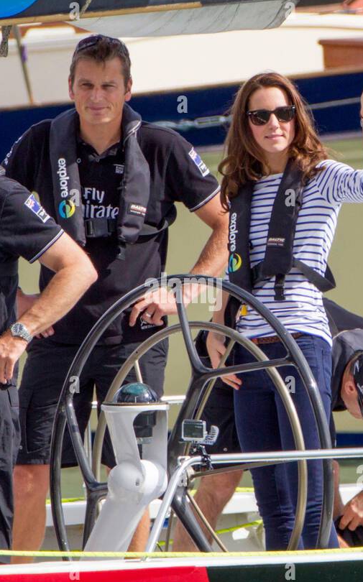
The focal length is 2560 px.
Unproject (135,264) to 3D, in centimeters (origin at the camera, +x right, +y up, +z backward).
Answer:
(-15, 8, -810)

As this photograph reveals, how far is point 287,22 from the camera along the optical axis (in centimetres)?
1878

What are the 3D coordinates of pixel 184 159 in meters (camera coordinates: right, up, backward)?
(0.01, 0.42, -8.18)

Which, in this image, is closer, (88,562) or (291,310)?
(88,562)

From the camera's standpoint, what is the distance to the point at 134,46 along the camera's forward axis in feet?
60.9

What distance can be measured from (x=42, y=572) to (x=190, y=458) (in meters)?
0.62

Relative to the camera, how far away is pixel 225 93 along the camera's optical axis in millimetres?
16018

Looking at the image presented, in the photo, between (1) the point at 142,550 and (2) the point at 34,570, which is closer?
(2) the point at 34,570

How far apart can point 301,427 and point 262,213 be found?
710mm

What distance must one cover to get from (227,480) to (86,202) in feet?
3.41

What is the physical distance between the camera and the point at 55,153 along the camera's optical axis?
8022 millimetres

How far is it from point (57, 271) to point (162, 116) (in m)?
9.23

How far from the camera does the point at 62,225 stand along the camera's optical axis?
26.2 ft

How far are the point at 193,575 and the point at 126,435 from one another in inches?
22.6

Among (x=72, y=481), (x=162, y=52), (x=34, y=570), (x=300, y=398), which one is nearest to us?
(x=34, y=570)

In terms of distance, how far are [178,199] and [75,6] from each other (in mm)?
1575

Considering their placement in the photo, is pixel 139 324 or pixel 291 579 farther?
pixel 139 324

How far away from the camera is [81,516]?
31.1 ft

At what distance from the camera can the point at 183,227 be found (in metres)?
17.1

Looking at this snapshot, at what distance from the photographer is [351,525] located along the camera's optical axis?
26.6 feet

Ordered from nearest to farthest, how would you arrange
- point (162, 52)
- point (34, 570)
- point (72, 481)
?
1. point (34, 570)
2. point (72, 481)
3. point (162, 52)

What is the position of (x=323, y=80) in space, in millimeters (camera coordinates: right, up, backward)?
(868, 1288, -15729)

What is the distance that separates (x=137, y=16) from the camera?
762 cm
